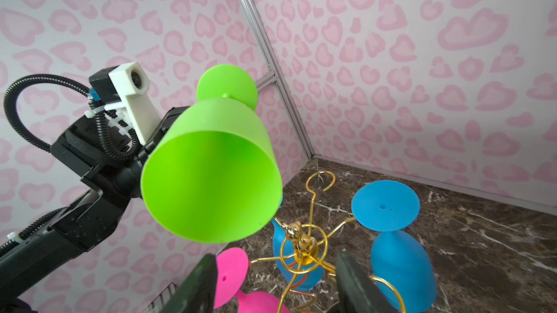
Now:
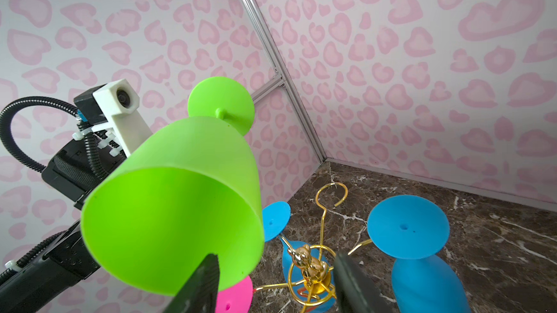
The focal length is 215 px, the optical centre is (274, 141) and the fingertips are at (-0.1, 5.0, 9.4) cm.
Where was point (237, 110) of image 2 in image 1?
[242, 97]
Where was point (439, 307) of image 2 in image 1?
[410, 278]
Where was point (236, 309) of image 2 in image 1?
[233, 279]
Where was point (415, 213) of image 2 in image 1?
[393, 194]
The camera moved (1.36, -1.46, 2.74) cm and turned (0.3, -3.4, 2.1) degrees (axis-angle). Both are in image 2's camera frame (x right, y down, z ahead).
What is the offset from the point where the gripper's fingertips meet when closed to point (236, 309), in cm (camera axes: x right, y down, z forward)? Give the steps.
In image 1: (233, 279)
Lens distortion: small
Corrected for the turn = (233, 279) rotated by (-0.3, 3.4, -2.1) degrees = (251, 281)
Shift in y = 281 - 309 = -28 px
Pixels from centre = 281 - 141 = 140 px
Depth = (focal length · move down - pixels from centre · move ahead) / shift = (215 · (-1.46) - 140 · 2.74) / (-28) = (-313.9 - 383.6) / (-28) = -697.5 / (-28) = 24.9 cm
Right of the camera ≈ -4.4 cm
Down from the camera ≈ 18.2 cm
From the fingertips = (right, down, depth) - fingertips = (-4.4, 18.2, 24.9) - (-0.1, 5.0, 9.4) = (-4.3, 13.2, 15.5) cm
Between the fingers? no
